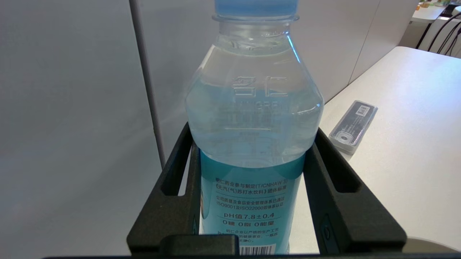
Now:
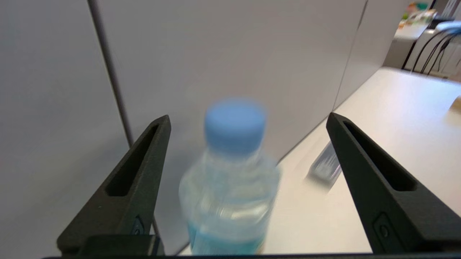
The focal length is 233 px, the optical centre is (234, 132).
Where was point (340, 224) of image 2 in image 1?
hidden
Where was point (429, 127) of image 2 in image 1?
[452, 102]
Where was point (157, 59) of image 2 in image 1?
out of view
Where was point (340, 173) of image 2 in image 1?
[360, 142]
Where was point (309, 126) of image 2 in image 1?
[327, 94]
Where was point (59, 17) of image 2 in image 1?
out of view
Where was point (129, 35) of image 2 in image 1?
out of view
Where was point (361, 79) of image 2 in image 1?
[379, 52]
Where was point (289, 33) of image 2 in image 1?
out of view
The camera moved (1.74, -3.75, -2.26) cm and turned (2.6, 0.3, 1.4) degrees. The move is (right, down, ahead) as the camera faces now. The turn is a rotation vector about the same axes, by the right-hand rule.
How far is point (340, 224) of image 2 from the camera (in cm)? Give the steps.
Same point in image 1: hidden, so can't triangulate
Estimated depth ≈ 28.1 cm
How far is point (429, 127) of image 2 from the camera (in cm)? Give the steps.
Same point in image 1: (452, 102)
Lens distortion: small
With the camera's turn undone = (452, 102) rotated by (-2.6, -0.3, -1.4) degrees = (448, 108)
Disparity in x = 448 - 429 = 19 px
Pixels from centre = 448 - 234 = 214 px
Depth = (focal length · move right - pixels from centre · move ahead) / disparity = (233 · 1.74 - 214 · (-2.26)) / 19 = (405.42 - (-483.64)) / 19 = 889.06 / 19 = 46.8 cm
